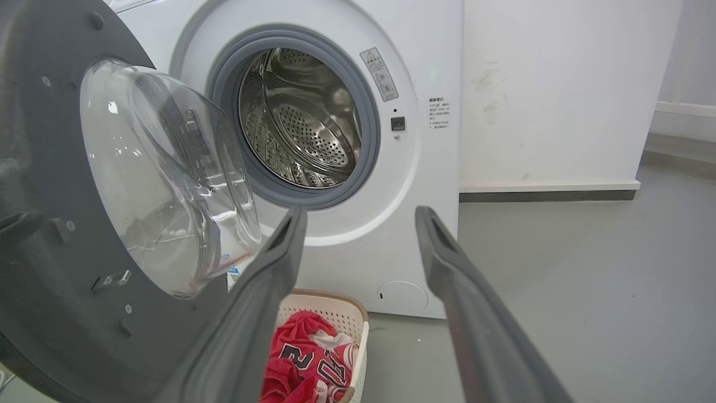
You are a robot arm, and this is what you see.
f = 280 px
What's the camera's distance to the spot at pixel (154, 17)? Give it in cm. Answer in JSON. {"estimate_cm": 44.4}
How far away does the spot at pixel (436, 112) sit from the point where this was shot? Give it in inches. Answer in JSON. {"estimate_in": 16.3}
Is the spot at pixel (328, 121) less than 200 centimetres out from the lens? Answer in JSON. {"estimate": true}
